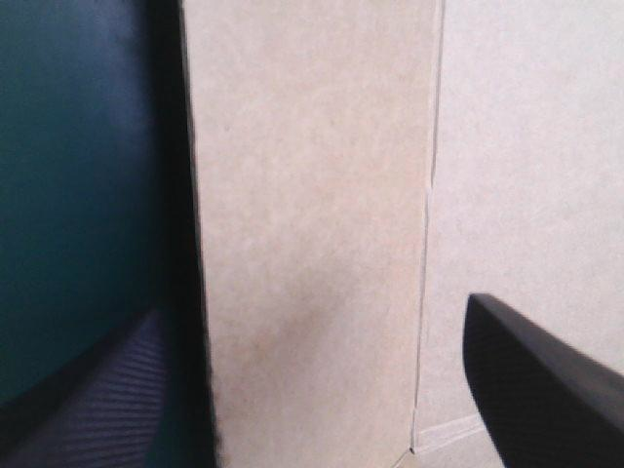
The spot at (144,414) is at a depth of 10 centimeters.
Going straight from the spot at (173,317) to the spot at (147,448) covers 4 centimeters.
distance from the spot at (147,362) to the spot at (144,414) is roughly 1 centimeter
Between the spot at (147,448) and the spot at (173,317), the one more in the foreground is the spot at (147,448).
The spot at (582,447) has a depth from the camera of 7 centimeters.
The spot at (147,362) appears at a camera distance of 11 centimeters.
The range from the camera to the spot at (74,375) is 9 centimeters.
